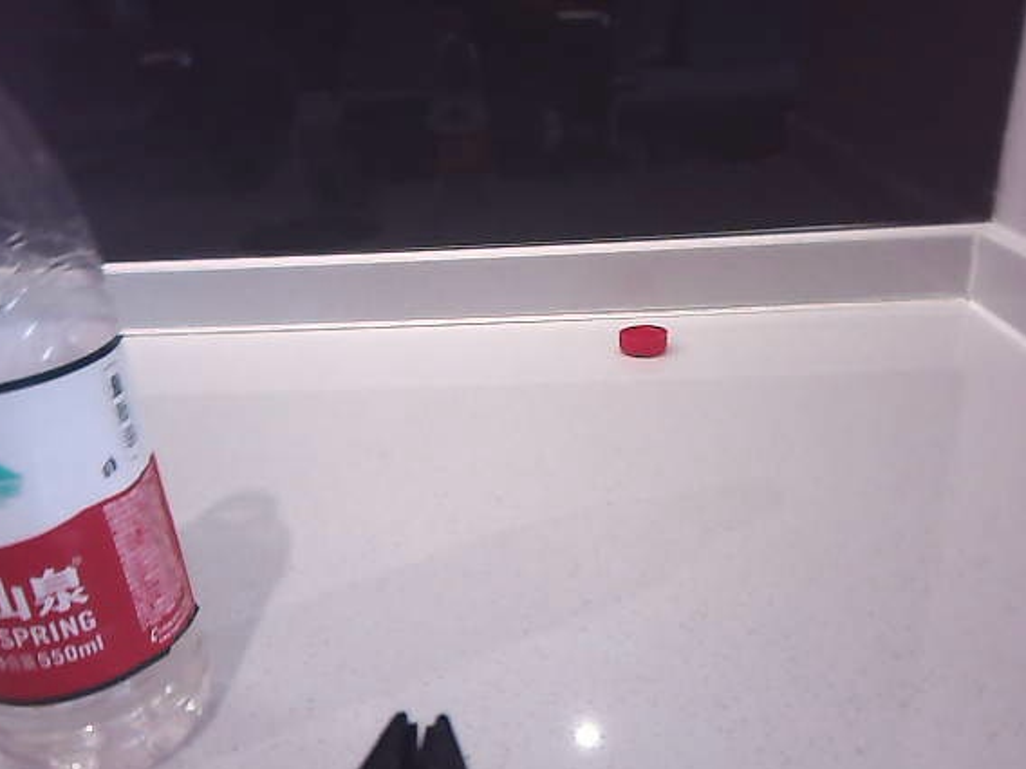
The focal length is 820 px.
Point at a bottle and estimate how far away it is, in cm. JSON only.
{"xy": [47, 542], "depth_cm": 20.8}
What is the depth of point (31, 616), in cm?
21.3
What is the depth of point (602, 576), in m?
0.33
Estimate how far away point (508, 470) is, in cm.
41.9
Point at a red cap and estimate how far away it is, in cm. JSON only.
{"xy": [645, 342], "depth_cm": 56.3}
